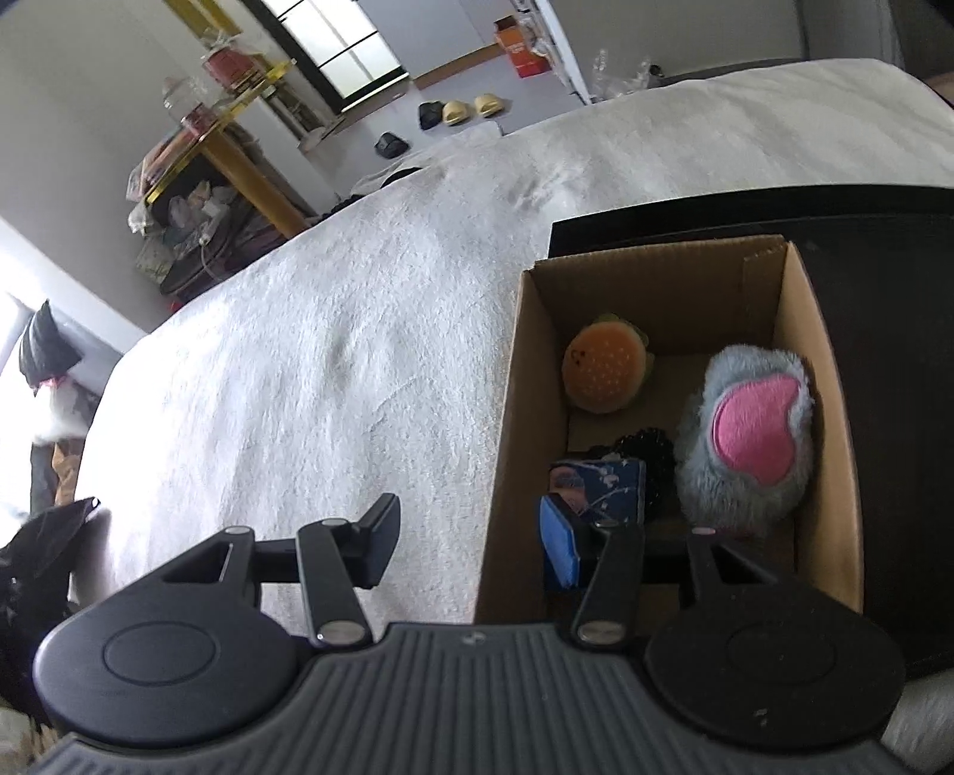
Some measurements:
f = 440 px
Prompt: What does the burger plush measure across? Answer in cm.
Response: 4.9

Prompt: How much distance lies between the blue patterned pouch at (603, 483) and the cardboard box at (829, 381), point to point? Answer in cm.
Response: 11.7

